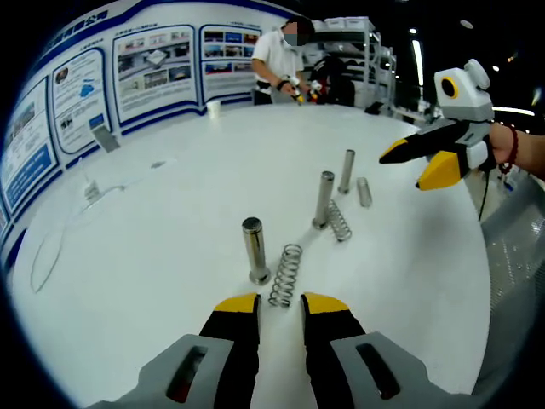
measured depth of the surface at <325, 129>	52.4 centimetres
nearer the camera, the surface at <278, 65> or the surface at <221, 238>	the surface at <221, 238>
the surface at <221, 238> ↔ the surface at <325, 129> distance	50.0 centimetres
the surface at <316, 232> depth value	17.5 centimetres
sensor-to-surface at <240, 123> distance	58.8 centimetres
